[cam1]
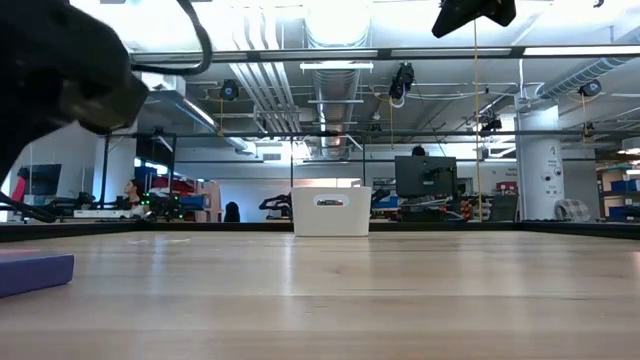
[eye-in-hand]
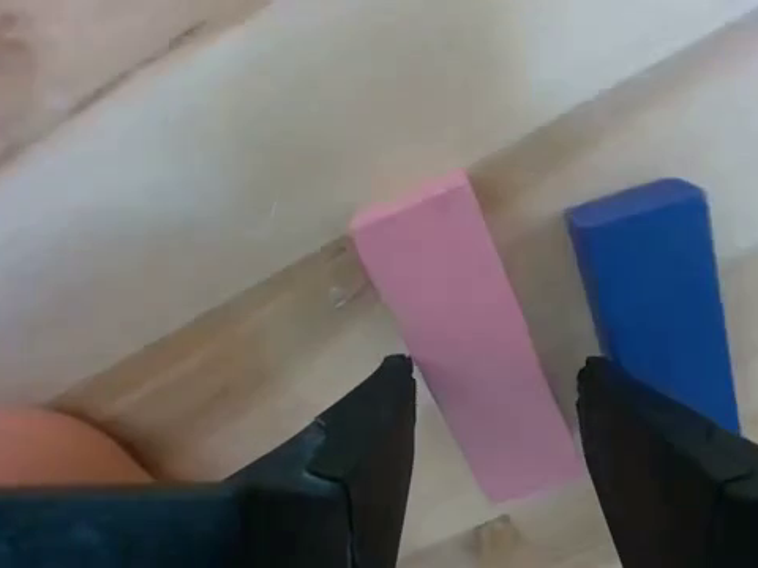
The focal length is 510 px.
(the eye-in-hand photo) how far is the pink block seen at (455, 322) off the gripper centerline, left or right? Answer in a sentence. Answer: The left/right displacement of the pink block seen at (455, 322) relative to the tool tip is 9 mm left.
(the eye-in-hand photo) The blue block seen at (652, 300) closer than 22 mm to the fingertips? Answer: No.
